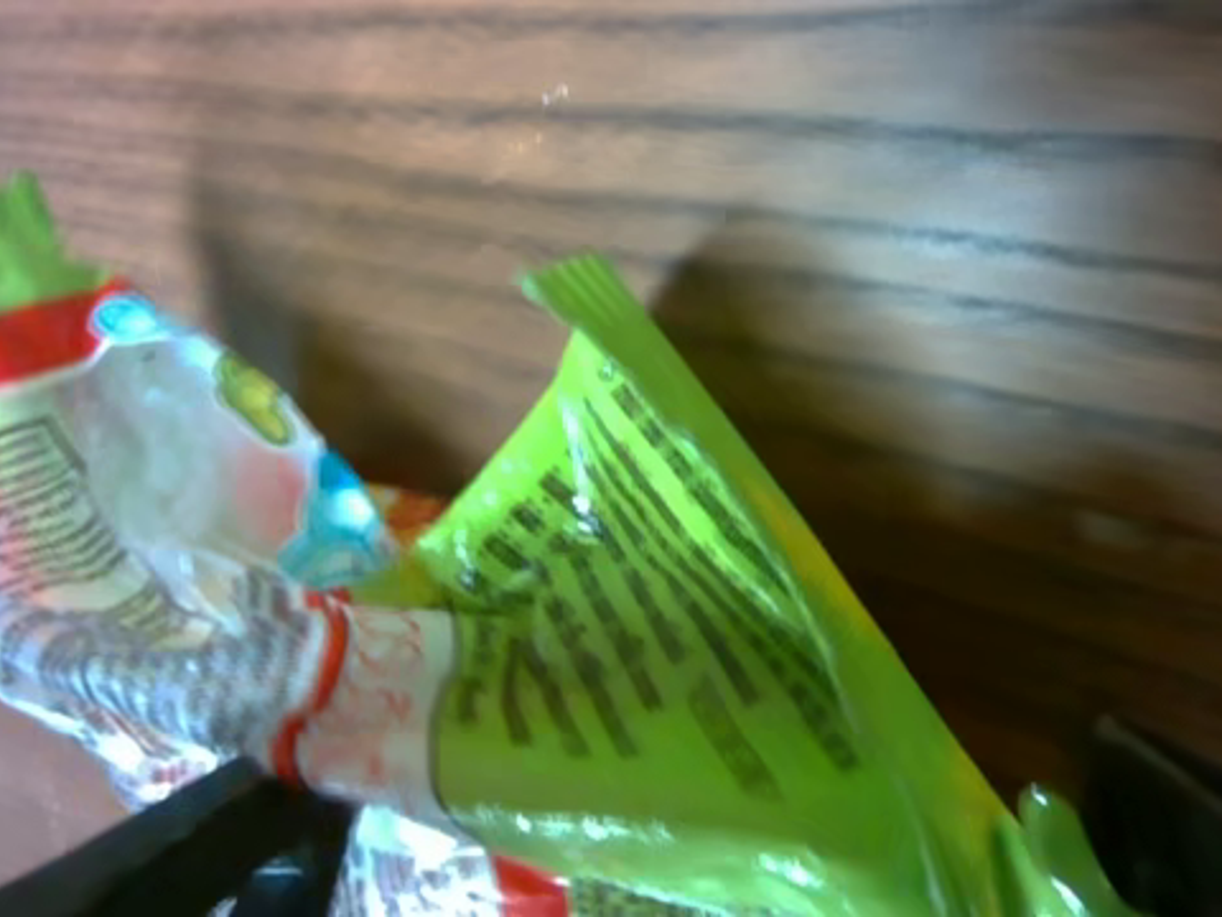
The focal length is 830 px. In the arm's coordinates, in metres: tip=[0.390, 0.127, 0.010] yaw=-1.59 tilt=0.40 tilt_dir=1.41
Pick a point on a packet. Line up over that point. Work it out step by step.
Packet: pixel (599, 691)
Spot straight below the gripper: (716, 758)
Gap right in the picture ≈ -0.007 m
Gap up in the picture ≈ 0.015 m
Picture right, in the arm's axes = (cos(yaw), sin(yaw)) = (cos(-1.59), sin(-1.59)) = (-0.019, -1.000)
Picture up, in the arm's axes = (-sin(yaw), cos(yaw)) = (1.000, -0.019)
Move = gap right · picture right + gap up · picture up = -0.007 · (-0.019, -1.000) + 0.015 · (1.000, -0.019) = (0.015, 0.007) m
Goal = tip + move = (0.390, 0.127) + (0.015, 0.007) = (0.405, 0.134) m
Distance to move = √(0.015² + 0.007²) = 0.017 m
Already lined up (within 0.02 m)? 0.017 < 0.02, so yes
